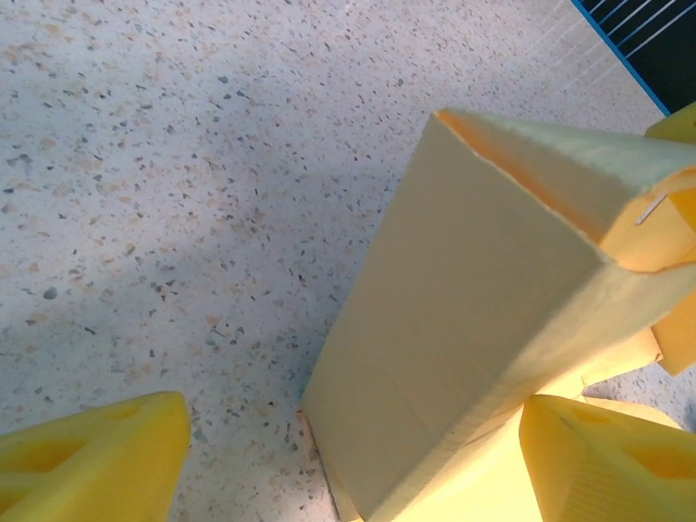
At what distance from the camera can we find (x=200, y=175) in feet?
0.507

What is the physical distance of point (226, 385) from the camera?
129 mm

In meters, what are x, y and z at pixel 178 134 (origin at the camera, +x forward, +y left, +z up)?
(0.157, 0.063, 0.047)

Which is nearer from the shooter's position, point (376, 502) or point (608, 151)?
point (608, 151)

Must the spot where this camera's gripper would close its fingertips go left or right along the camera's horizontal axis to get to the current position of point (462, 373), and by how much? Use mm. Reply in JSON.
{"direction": "right", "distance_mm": 20}

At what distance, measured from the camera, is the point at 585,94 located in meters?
0.389

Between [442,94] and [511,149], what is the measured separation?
215 mm

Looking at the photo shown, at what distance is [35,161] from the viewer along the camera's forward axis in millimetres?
128

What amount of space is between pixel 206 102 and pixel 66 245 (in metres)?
0.079

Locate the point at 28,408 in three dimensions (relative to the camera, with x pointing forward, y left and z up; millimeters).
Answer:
(104, 79, -37)

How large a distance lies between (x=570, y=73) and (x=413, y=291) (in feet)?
1.333

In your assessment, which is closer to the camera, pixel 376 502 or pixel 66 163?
pixel 376 502

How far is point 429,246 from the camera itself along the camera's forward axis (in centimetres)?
7.9

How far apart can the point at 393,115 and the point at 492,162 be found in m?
0.170

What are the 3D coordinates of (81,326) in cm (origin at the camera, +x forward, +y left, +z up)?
(11.6, 7.4, -1.8)

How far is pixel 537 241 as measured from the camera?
0.063m

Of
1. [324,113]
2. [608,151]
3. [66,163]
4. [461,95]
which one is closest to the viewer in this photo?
[608,151]

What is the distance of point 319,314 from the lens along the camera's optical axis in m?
0.155

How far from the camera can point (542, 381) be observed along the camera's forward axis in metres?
0.086

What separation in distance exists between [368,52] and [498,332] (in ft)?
0.707

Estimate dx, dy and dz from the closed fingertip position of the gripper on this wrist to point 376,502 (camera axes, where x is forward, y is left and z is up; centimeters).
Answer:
(1.4, -0.6, -2.8)

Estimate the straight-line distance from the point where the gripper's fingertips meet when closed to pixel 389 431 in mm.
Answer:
12

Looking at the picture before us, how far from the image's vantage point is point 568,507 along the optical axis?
0.074 m

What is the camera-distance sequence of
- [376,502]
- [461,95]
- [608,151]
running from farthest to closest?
[461,95] > [376,502] > [608,151]

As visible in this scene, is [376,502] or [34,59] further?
[34,59]

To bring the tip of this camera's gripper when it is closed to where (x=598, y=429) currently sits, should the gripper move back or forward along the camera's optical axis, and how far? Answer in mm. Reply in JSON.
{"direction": "back", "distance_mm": 21}

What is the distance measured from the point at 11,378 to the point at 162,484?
0.054 m
